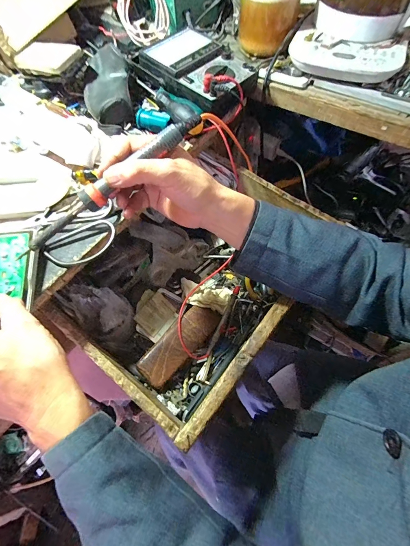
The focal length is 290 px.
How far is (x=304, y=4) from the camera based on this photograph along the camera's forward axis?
53.5 centimetres

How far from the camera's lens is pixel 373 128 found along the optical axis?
1.432 ft

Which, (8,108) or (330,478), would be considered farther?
(8,108)

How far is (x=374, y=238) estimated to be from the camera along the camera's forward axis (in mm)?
368

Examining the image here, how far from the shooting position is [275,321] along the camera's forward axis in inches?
15.27

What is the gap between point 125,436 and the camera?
0.870ft

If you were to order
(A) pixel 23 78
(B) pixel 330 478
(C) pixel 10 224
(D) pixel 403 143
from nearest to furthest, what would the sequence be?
(B) pixel 330 478 → (C) pixel 10 224 → (D) pixel 403 143 → (A) pixel 23 78

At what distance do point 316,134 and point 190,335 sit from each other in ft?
2.036

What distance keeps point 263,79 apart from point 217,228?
31.5 cm

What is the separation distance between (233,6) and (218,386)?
26.81 inches

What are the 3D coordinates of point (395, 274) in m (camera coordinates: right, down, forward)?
(0.216, 0.002, 0.327)

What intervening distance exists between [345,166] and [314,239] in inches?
19.63

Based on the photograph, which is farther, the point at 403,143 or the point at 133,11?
the point at 133,11

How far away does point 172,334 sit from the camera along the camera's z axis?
0.456 meters

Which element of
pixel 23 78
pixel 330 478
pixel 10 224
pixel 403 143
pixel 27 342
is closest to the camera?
pixel 27 342

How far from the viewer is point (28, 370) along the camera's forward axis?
0.767 ft

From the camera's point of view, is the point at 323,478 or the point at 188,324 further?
the point at 188,324

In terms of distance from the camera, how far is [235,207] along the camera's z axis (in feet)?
1.057

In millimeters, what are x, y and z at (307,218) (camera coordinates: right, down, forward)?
(127, -67, 358)

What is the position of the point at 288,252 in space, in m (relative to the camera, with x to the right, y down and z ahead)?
(0.099, -0.024, 0.342)

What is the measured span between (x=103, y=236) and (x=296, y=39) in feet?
1.438

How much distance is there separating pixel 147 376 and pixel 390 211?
0.664m

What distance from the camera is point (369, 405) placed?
0.295 m
